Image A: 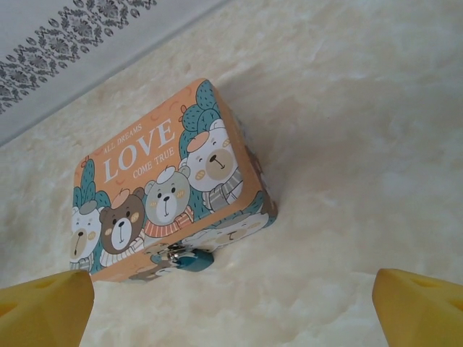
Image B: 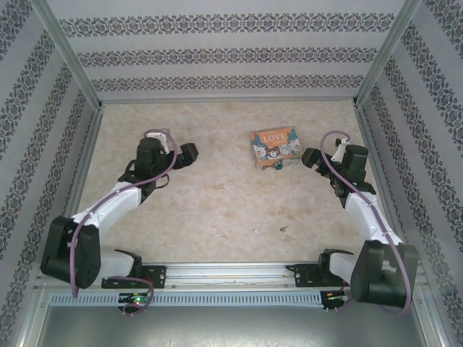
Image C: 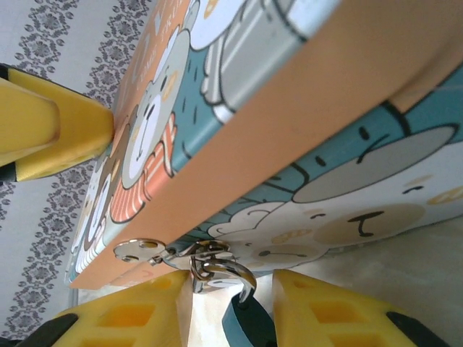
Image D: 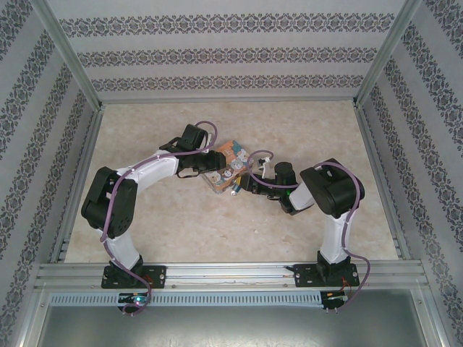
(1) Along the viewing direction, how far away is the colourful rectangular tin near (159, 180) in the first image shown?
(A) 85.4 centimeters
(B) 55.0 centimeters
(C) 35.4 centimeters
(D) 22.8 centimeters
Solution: D
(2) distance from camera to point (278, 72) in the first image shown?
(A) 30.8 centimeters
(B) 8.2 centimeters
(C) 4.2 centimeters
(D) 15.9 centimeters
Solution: A
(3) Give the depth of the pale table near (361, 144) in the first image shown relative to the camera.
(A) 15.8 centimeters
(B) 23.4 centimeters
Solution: B
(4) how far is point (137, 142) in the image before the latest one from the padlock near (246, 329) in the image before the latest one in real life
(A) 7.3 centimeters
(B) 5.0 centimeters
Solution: A
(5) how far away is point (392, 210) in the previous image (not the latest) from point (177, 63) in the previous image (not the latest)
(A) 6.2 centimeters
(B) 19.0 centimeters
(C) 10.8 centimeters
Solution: A
